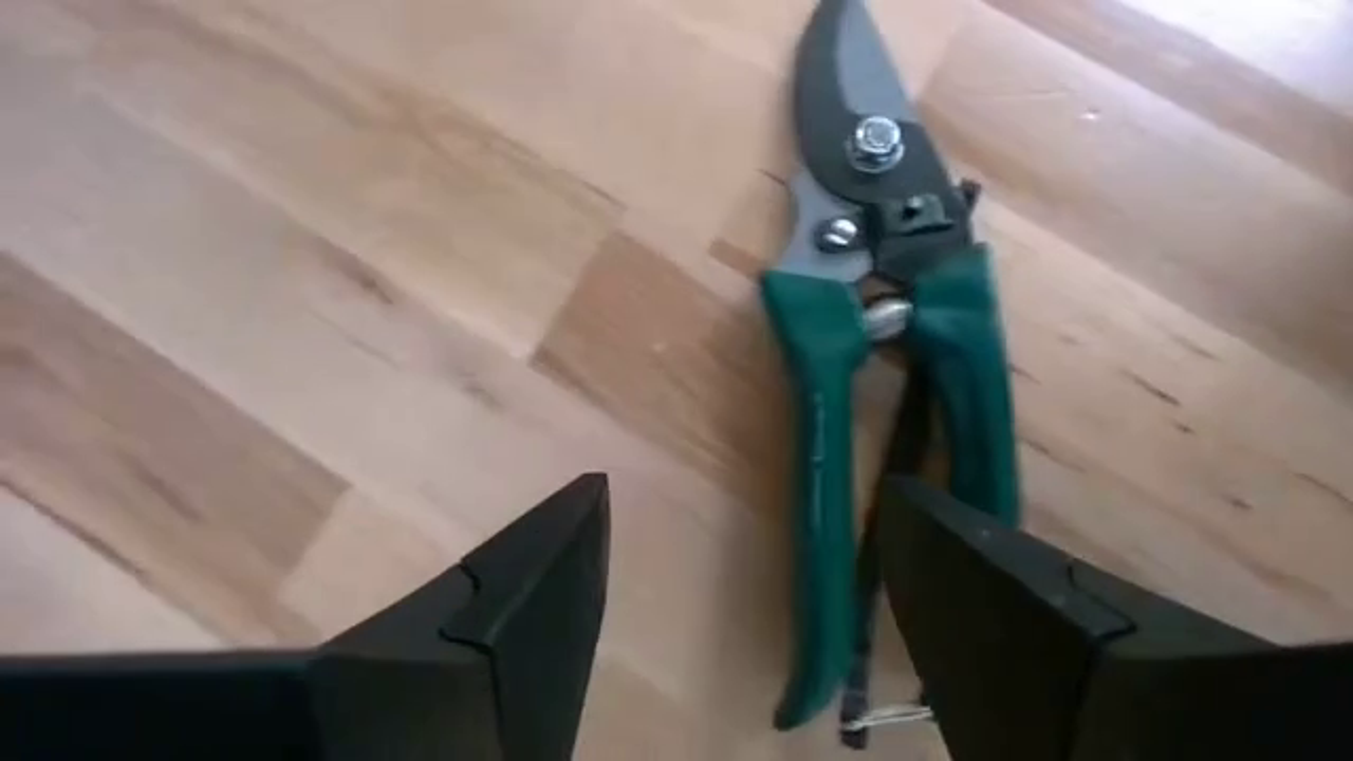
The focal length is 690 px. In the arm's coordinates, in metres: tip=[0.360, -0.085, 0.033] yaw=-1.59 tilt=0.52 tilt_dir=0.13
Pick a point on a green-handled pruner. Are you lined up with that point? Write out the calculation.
Green-handled pruner: at (823, 423)
Spot straight below the gripper: (753, 492)
Error right in the image ≈ 0.015 m
Error up in the image ≈ 0.014 m
Image right, in the arm's axes = (cos(yaw), sin(yaw)) = (cos(-1.59), sin(-1.59)) = (-0.019, -1.000)
Image up, in the arm's axes = (-sin(yaw), cos(yaw)) = (1.000, -0.019)
Move = error right × image right + error up × image up = 0.015 × (-0.019, -1.000) + 0.014 × (1.000, -0.019) = (0.014, -0.015) m
Target = tip + move = (0.360, -0.085) + (0.014, -0.015) = (0.374, -0.100) m
Distance to move = √(0.014² + (-0.015)²) = 0.021 m
Lined up (within 0.02 m)? 0.021 ≥ 0.02, so no
